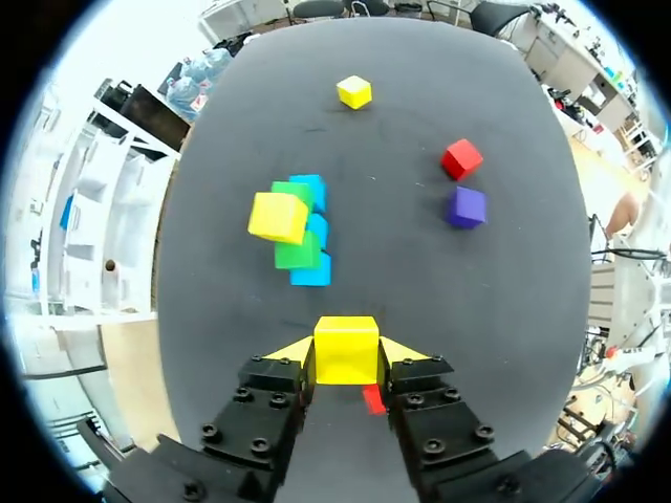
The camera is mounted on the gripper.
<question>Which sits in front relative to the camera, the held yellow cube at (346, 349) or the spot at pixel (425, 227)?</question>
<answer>Should be the held yellow cube at (346, 349).</answer>
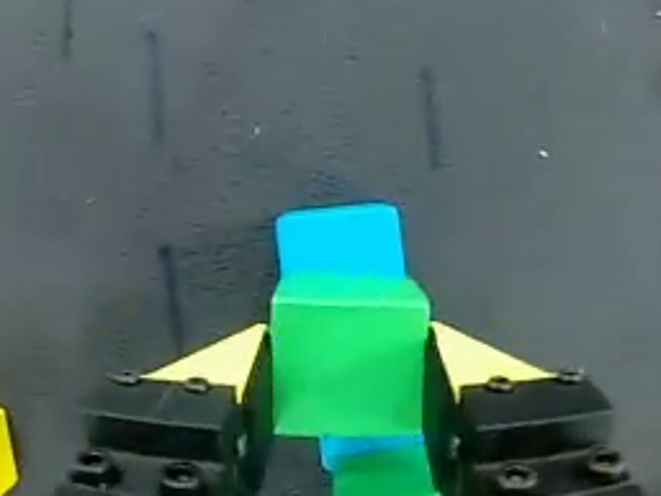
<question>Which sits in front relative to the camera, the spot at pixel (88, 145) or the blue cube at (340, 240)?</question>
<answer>Should be the blue cube at (340, 240).</answer>
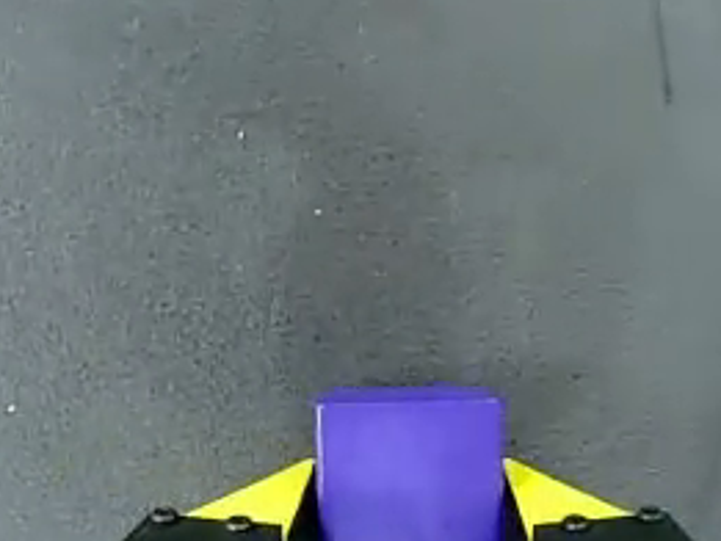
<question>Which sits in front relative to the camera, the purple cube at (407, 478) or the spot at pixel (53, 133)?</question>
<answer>Should be the purple cube at (407, 478).</answer>
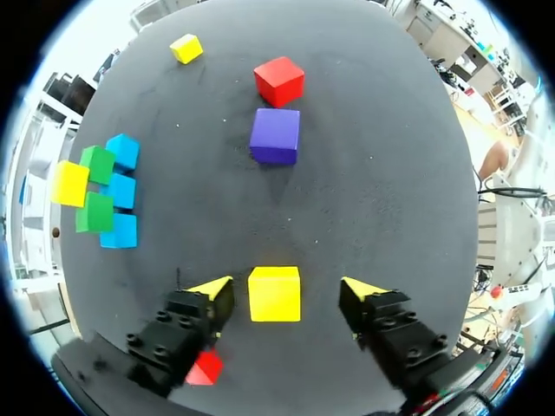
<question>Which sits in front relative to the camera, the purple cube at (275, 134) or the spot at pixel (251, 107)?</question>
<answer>Should be the purple cube at (275, 134).</answer>
